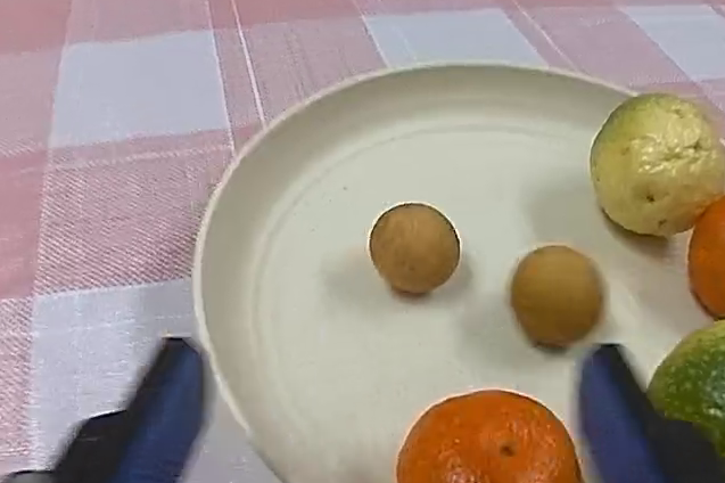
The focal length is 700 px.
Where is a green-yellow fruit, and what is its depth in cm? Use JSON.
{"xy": [659, 161], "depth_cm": 20.5}
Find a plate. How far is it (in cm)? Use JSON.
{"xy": [324, 361], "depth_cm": 18.6}
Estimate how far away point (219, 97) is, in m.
0.279
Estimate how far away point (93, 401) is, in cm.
17.1
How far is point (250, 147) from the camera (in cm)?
21.2
